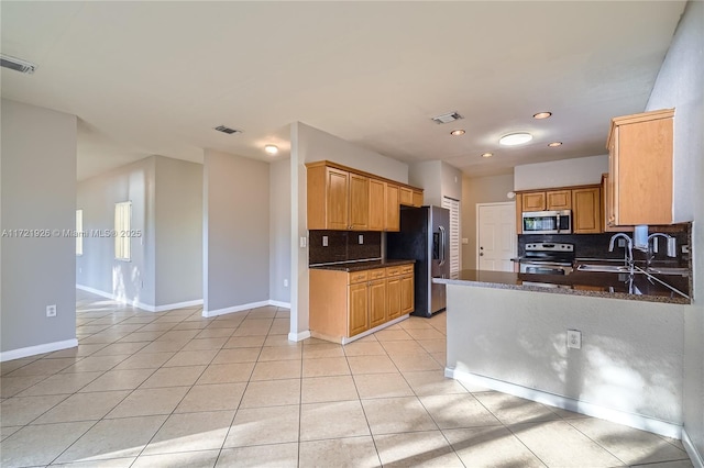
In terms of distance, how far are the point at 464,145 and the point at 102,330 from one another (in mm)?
5816

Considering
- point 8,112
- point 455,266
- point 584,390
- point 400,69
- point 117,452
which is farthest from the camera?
point 455,266

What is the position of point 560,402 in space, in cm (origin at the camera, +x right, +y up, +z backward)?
(154, -124, -240)

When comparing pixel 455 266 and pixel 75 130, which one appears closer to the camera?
pixel 75 130

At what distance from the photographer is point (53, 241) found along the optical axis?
143 inches

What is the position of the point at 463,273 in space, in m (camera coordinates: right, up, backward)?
(1.10, -0.39, -3.22)

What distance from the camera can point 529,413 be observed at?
7.61 feet

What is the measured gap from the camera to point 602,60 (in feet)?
8.58

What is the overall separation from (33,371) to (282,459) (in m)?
2.85

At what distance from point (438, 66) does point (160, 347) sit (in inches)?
162

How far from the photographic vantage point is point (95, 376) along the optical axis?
296 centimetres

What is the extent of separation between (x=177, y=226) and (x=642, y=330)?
20.7 ft

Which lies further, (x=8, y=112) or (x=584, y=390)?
(x=8, y=112)

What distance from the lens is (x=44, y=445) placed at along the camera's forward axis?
198 centimetres

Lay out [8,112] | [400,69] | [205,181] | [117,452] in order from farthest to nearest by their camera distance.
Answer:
[205,181]
[8,112]
[400,69]
[117,452]

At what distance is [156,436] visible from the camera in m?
2.06

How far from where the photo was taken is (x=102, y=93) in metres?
3.22

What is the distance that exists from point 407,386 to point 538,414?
0.96 m

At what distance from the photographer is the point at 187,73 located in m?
2.80

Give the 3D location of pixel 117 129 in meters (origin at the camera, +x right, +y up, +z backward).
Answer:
(-3.09, 1.38, -4.28)

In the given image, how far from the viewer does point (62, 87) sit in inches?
121

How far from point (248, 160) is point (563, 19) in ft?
16.1

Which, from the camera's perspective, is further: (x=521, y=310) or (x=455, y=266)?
(x=455, y=266)
